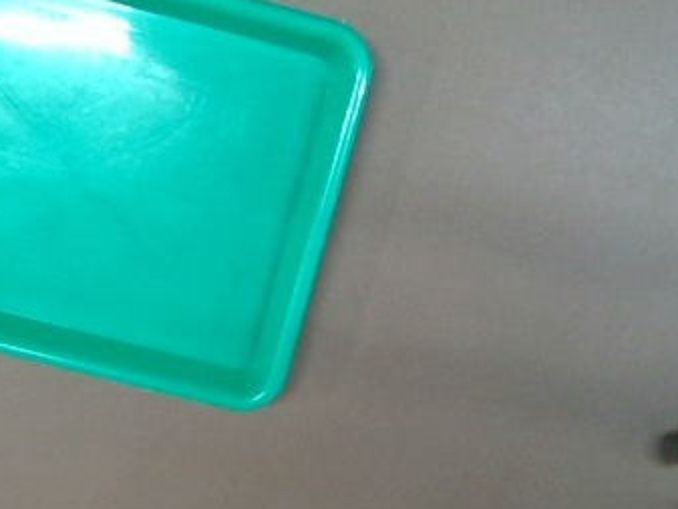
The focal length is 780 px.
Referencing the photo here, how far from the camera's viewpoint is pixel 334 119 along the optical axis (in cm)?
48.9

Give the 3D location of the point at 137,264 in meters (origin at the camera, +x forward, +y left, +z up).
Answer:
(0.506, 0.133, -0.007)

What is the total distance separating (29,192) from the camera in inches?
19.29

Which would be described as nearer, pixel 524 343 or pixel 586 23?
pixel 586 23

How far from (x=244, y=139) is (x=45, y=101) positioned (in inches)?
5.05

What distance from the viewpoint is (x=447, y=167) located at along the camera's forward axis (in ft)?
1.70

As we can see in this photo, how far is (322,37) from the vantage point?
1.551 feet

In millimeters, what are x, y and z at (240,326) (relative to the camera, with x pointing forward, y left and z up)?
(522, 67, -49)

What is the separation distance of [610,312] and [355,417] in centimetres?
18.8

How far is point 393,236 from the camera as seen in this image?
524mm

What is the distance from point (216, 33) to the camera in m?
0.48

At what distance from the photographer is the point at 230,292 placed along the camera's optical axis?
517mm

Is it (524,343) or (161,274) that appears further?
(524,343)

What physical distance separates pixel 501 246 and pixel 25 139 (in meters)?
0.32

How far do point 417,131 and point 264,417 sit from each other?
0.717 ft

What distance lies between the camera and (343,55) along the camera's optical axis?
479 mm

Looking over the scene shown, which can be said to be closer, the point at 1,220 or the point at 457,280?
the point at 1,220

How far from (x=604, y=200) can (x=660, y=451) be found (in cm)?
19.1

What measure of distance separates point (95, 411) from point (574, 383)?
33.5 cm

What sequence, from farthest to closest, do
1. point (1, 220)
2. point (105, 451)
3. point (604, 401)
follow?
point (604, 401), point (105, 451), point (1, 220)

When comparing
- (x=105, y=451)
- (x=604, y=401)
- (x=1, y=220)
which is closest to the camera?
(x=1, y=220)

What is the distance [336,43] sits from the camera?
473mm

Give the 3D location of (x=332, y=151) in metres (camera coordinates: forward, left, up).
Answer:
(0.485, 0.005, 0.063)
